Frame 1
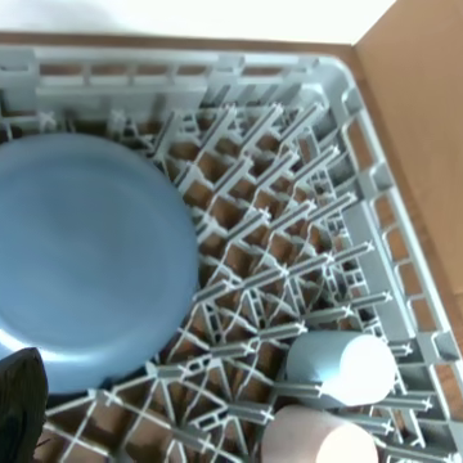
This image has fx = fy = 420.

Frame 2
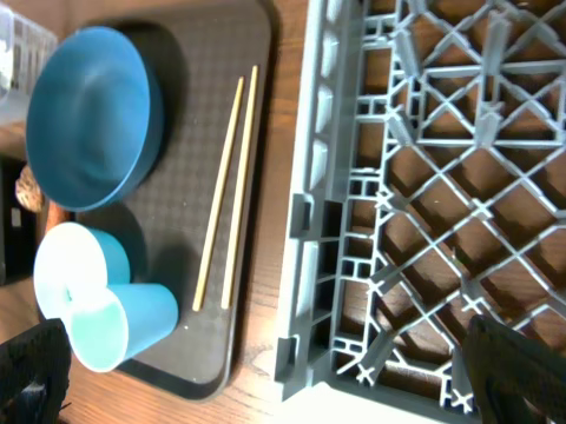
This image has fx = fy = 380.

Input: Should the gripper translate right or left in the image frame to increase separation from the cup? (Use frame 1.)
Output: left
